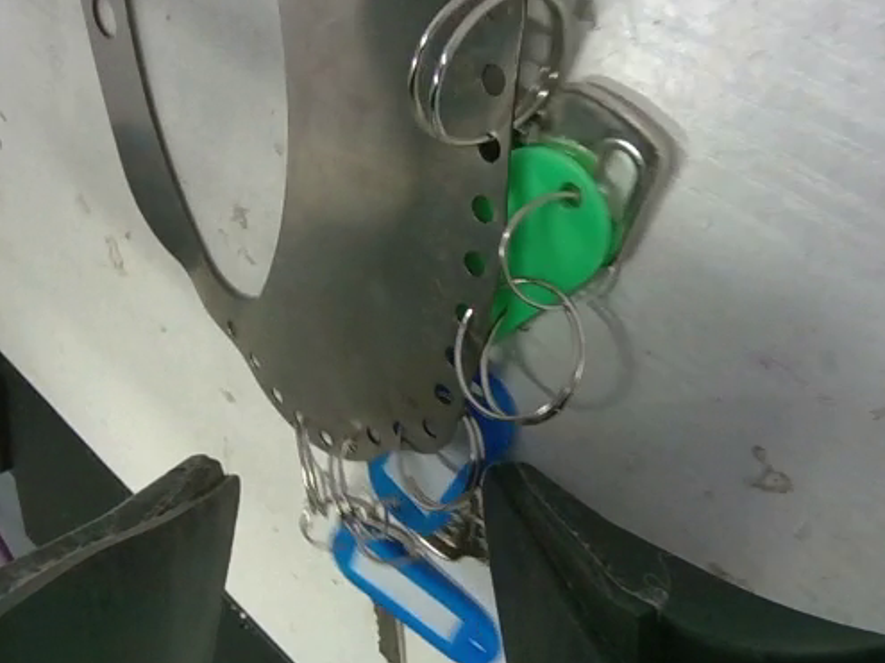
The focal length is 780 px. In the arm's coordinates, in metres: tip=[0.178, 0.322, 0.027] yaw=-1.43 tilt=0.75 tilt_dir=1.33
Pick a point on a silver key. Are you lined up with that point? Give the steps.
Silver key: pixel (392, 629)
Spot straight below the gripper: (405, 435)
Offset right in the picture ≈ -0.006 m
Offset up in the picture ≈ -0.074 m
Picture right, in the arm's axes = (cos(yaw), sin(yaw)) = (cos(-1.43), sin(-1.43)) = (0.140, -0.990)
Picture up, in the arm's axes = (-sin(yaw), cos(yaw)) = (0.990, 0.140)
Move = offset right × picture right + offset up × picture up = -0.006 × (0.140, -0.990) + (-0.074) × (0.990, 0.140) = (-0.074, -0.004) m
Target = tip + move = (0.178, 0.322) + (-0.074, -0.004) = (0.104, 0.318) m
Distance to move = √((-0.074)² + (-0.004)²) = 0.074 m
Lined up (within 0.02 m)? 0.074 ≥ 0.02, so no
